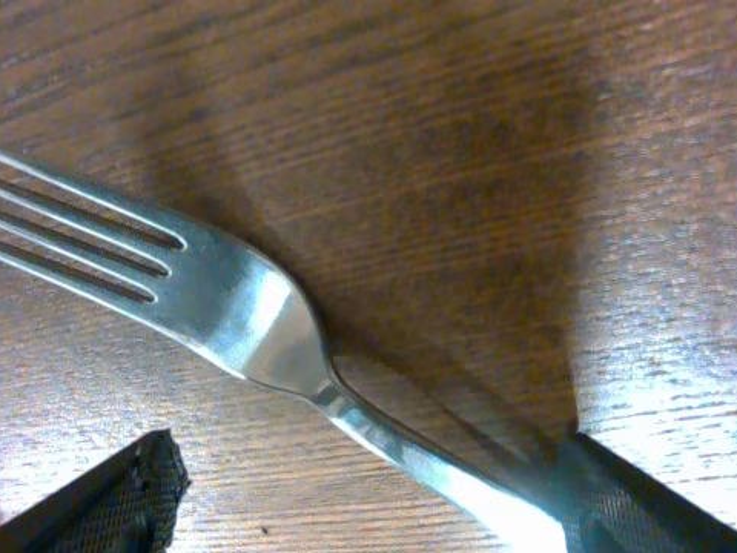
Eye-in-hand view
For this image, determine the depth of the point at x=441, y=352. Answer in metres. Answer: 0.096 m
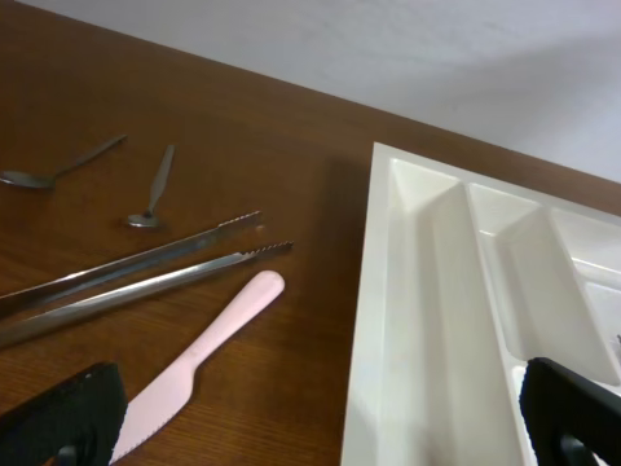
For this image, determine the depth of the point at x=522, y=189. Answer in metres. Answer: 0.402 m
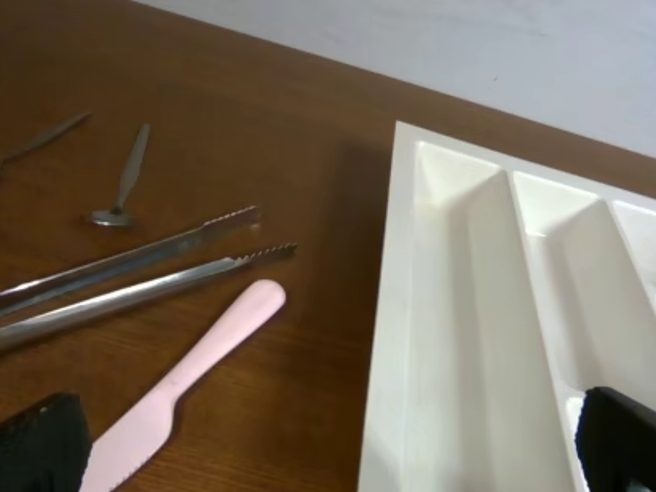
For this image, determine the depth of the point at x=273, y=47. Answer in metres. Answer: 0.572 m
